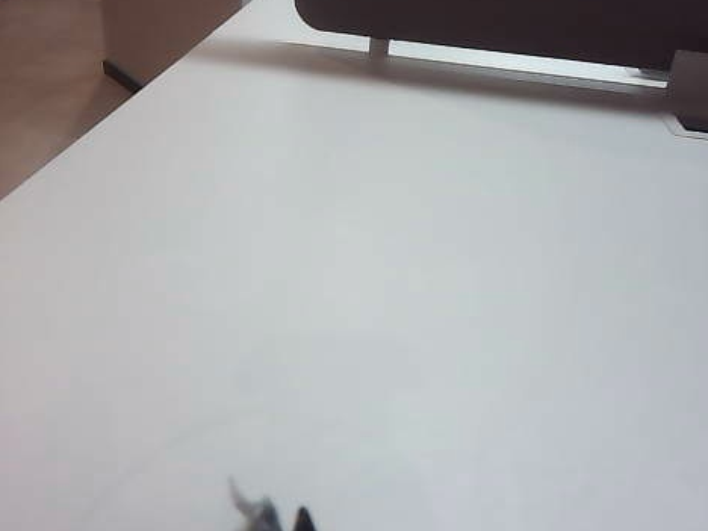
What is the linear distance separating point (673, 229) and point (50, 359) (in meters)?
0.417

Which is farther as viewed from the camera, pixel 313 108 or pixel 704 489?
pixel 313 108

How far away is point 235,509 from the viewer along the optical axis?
26.5cm

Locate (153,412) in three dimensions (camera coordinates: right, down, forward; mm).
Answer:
(-89, 65, 305)

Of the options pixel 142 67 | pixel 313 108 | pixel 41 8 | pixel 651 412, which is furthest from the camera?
pixel 41 8

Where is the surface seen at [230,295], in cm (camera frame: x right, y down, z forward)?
(-6.9, 1.7, 38.4)

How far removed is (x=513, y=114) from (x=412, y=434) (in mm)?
457

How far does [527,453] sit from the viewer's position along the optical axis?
0.992 ft

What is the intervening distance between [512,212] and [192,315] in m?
0.249

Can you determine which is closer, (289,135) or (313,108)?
(289,135)

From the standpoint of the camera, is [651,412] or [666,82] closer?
[651,412]

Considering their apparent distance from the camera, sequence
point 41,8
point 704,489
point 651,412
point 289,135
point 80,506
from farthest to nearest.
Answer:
point 41,8 → point 289,135 → point 651,412 → point 704,489 → point 80,506

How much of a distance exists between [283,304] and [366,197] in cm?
14.8

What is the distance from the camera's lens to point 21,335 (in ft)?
1.121

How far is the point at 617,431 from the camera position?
318 mm

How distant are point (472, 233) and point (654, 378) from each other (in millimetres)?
157

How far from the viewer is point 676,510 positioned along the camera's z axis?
0.283 metres

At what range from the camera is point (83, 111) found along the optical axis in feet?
8.833

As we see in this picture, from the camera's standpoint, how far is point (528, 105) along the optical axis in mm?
708

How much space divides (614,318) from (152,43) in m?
2.809

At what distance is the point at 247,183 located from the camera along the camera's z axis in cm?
50.2

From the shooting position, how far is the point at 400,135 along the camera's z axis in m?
0.609

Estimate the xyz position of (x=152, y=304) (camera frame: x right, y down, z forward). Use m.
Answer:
(-0.109, 0.021, 0.371)
